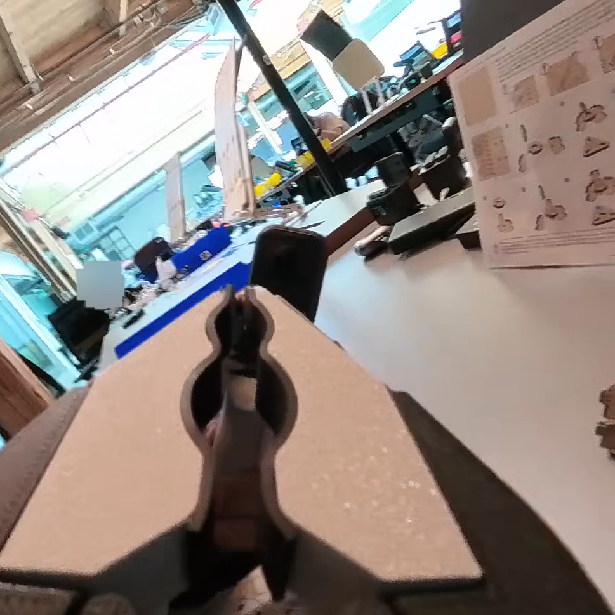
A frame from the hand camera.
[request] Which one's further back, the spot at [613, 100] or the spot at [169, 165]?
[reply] the spot at [169, 165]
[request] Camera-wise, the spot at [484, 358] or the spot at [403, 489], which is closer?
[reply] the spot at [403, 489]
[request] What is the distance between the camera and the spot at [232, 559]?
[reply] 27.9cm
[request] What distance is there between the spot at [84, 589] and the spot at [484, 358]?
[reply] 34.0cm
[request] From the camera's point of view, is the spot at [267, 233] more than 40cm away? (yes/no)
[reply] no
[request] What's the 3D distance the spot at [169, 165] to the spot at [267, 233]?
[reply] 258.6cm
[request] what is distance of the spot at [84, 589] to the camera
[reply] 5.8cm
